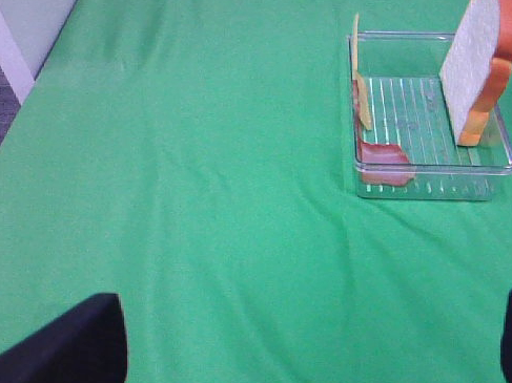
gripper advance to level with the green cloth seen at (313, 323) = 22.3 cm.
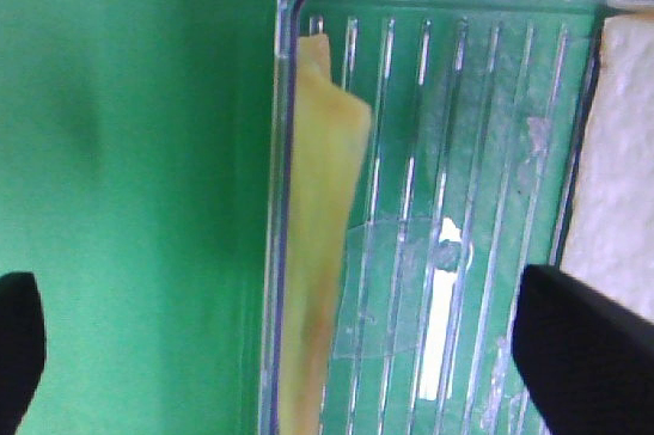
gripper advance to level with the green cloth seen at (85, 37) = 6.2 cm.
